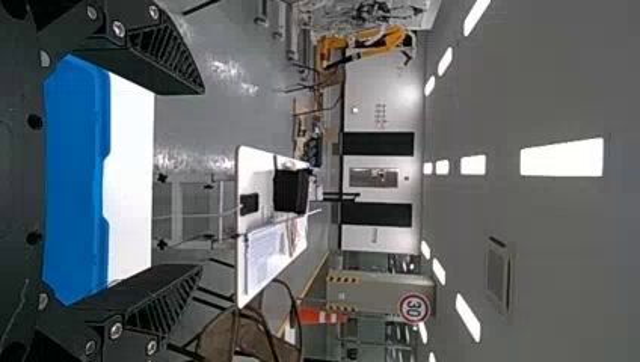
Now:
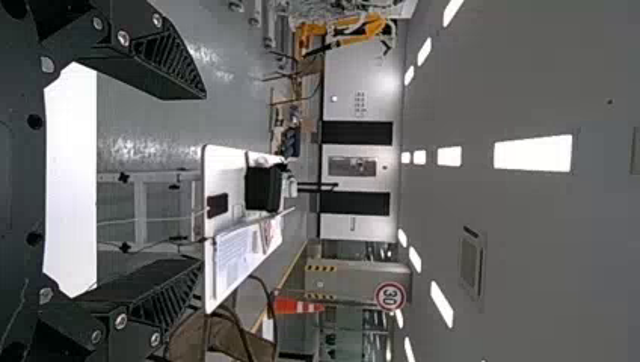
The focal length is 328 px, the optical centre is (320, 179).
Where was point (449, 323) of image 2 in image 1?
[475, 336]
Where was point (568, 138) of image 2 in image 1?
[599, 142]
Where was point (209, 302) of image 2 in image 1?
[241, 298]
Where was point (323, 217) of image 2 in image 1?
[344, 229]
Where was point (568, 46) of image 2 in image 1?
[596, 48]
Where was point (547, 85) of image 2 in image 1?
[574, 89]
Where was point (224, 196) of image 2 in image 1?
[255, 196]
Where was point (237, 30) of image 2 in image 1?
[262, 44]
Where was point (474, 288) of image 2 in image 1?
[502, 300]
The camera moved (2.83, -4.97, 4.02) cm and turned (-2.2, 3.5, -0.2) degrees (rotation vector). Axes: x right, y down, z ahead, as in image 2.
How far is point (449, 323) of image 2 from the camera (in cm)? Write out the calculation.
Same point in image 1: (475, 336)
Lens distortion: small
Without the rotation = (475, 336) rotated by (2.2, -3.5, 0.2) degrees = (448, 317)
Shift in y = 317 - 323 = -6 px, too small to triangulate
Depth by eye ≈ 488.0 cm
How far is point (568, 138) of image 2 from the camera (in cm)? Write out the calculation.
Same point in image 1: (599, 142)
Lens distortion: small
Without the rotation = (599, 142) rotated by (2.2, -3.5, 0.2) degrees = (568, 132)
Shift in y = 132 - 138 = -6 px, too small to triangulate
Depth by eye ≈ 231.7 cm
